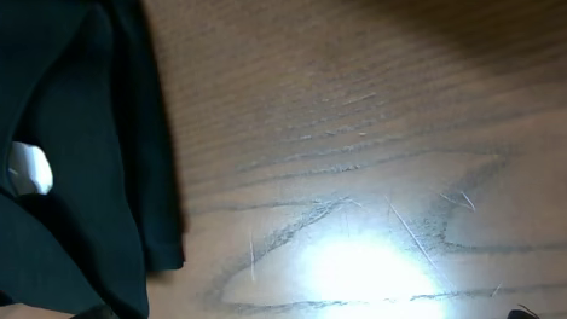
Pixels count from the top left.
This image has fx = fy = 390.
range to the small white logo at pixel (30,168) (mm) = 198
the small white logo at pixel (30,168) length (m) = 0.027
